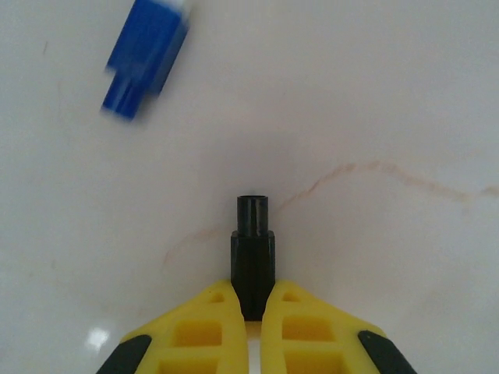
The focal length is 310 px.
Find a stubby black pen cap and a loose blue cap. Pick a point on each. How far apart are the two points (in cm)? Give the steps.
Stubby black pen cap: at (253, 248), depth ≈ 8.8 cm
Loose blue cap: at (145, 59), depth ≈ 8.1 cm
Offset across the image ≈ 5.9 cm
Depth offset = 8.8 − 8.1 = 0.7 cm
Total distance = √(offset across the image² + depth offset²) = √(5.9² + 0.7²) = 5.9 cm
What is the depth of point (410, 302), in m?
0.10
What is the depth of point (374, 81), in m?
0.09
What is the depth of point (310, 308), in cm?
7.4
